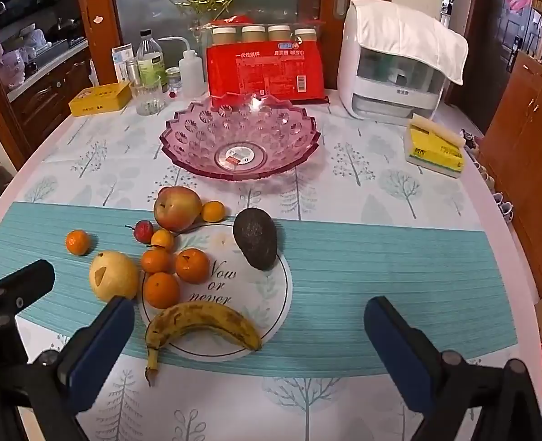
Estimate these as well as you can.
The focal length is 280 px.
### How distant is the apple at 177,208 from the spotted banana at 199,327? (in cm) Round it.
16cm

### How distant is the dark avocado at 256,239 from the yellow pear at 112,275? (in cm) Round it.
18cm

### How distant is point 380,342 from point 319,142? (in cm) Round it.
51cm

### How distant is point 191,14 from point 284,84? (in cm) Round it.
37cm

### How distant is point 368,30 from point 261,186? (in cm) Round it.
39cm

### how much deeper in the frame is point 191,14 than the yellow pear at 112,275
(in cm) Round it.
32cm

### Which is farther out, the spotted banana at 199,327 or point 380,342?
the spotted banana at 199,327

